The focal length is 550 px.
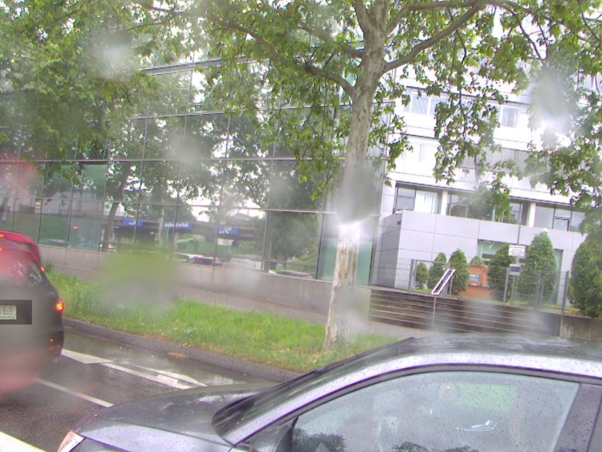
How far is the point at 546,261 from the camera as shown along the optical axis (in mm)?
19779

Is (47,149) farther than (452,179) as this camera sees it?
Yes

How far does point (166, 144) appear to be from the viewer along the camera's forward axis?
40.8 meters

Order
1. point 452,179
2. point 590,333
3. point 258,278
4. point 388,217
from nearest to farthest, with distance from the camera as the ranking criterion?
1. point 452,179
2. point 590,333
3. point 258,278
4. point 388,217

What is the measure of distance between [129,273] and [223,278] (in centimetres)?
580

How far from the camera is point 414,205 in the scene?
148 ft

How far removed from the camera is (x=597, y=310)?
51.3 ft

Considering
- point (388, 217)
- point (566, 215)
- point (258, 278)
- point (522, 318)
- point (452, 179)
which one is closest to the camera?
point (452, 179)

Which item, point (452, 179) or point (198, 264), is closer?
point (452, 179)

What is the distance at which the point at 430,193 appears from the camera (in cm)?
4565

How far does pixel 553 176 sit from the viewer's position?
872 cm

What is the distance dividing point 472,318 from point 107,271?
17.8m

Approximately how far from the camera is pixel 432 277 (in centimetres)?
3236

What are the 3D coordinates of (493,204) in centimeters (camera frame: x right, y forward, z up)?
(428, 1217, 44)

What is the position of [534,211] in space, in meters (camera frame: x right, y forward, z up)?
(19.29, 45.02, 1.09)

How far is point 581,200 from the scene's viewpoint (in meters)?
9.25

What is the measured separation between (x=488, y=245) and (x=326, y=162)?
29334mm

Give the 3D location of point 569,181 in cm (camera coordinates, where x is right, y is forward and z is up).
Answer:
(436, 890, 69)

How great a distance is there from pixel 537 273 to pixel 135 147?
25.6 m

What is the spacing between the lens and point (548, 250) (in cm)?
1988

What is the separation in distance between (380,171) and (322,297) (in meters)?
7.71

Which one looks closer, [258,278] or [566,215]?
[258,278]

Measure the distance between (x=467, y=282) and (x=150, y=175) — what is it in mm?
19424
